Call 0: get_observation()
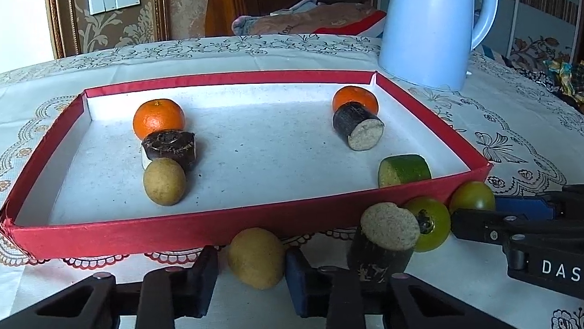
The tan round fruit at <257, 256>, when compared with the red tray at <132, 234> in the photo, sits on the right.
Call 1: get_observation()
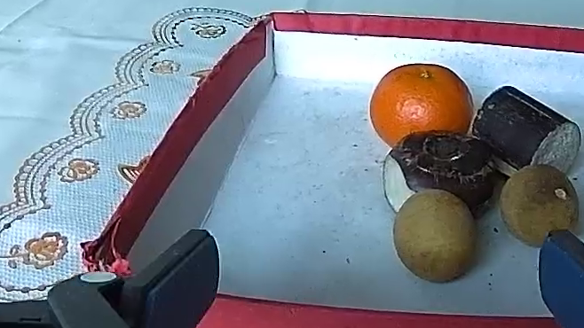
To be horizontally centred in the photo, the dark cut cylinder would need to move left.
